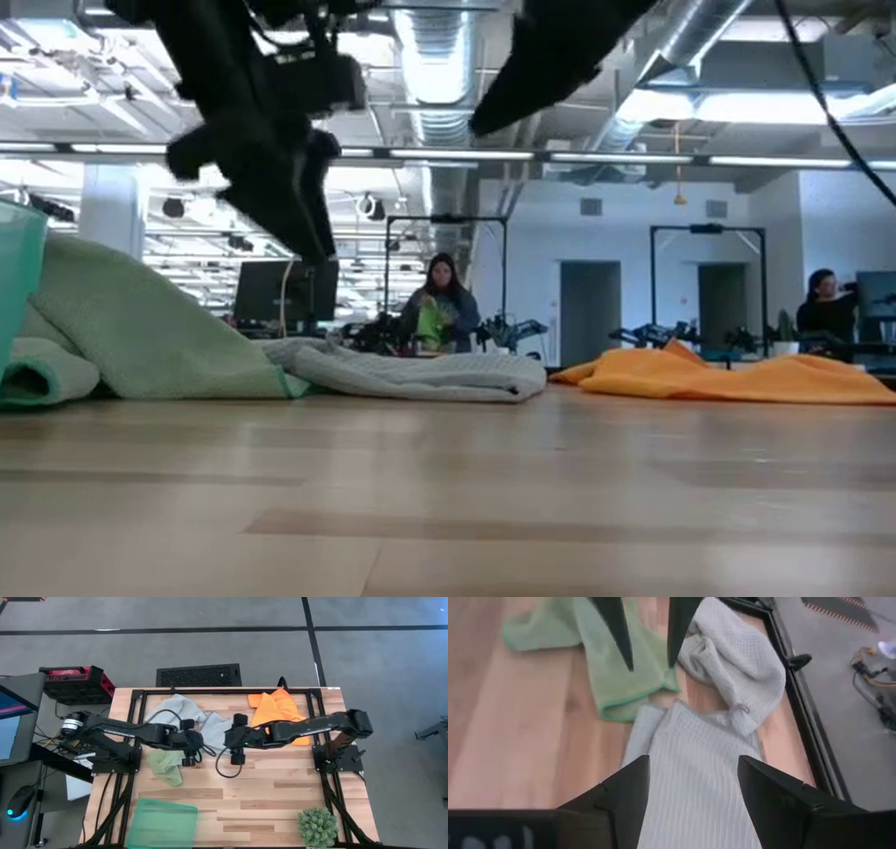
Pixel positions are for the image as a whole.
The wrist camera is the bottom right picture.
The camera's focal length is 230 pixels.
Distance between end-effector fingertips and the grey cloth located at 693,786? A rough figure will do.

8 inches

